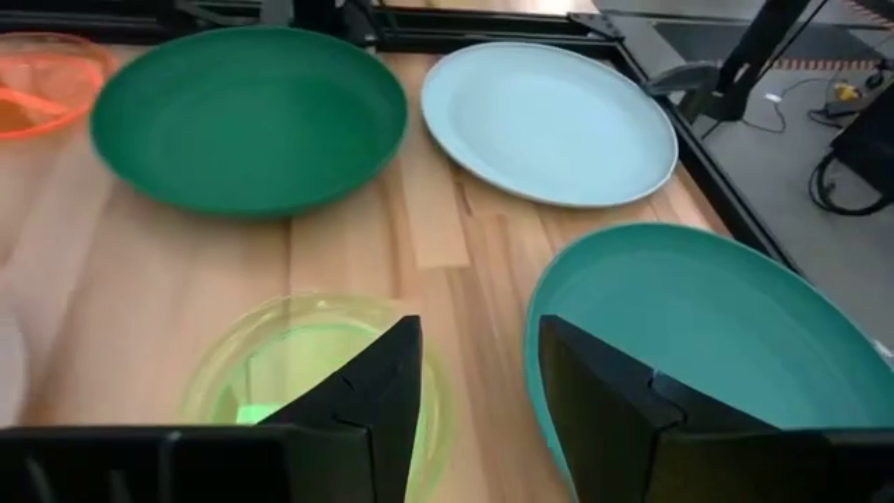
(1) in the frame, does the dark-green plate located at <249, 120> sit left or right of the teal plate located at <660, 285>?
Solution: left
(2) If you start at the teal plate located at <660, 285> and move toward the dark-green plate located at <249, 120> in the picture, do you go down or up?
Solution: up
